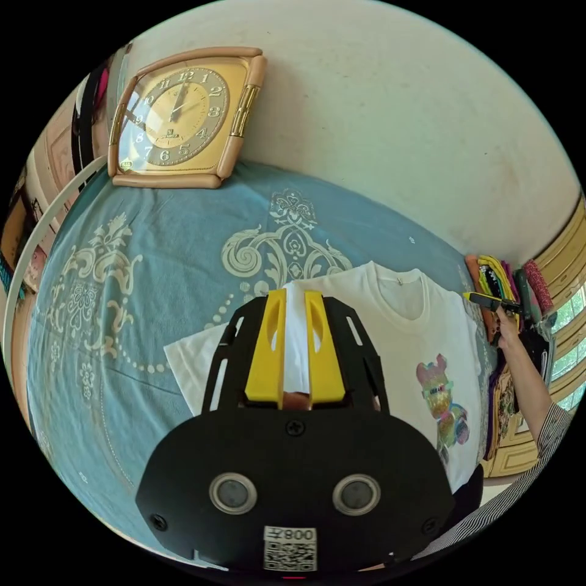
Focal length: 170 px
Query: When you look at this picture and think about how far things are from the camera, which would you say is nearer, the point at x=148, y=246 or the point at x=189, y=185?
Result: Of the point at x=189, y=185 and the point at x=148, y=246, the one nearer the lens is the point at x=148, y=246.
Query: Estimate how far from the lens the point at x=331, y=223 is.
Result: Looking through the camera, the point at x=331, y=223 is about 16.4 in away.
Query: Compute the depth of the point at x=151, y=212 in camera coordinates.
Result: Judging by eye, the point at x=151, y=212 is 11.2 in from the camera.
